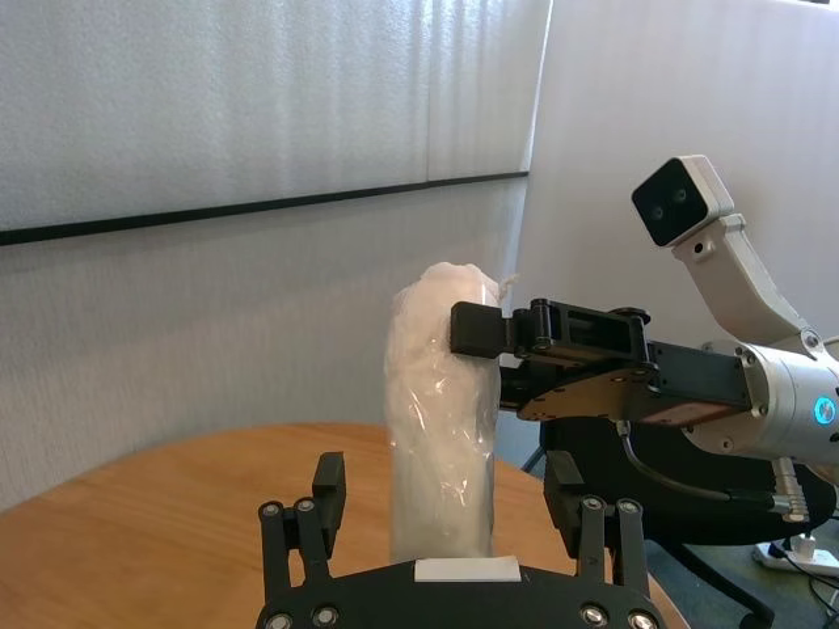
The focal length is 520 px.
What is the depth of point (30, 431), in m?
0.465
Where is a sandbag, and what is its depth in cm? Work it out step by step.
Location: (443, 406)
Edge pixels: (384, 412), (497, 412)
Apparent size = 497 − 384 = 113 px
Real size ≈ 4.2 cm
Depth = focal length × real size ÷ apparent size = 520 × 4.2 ÷ 113 = 19.3 cm
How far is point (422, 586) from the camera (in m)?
0.105
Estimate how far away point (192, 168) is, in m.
0.523
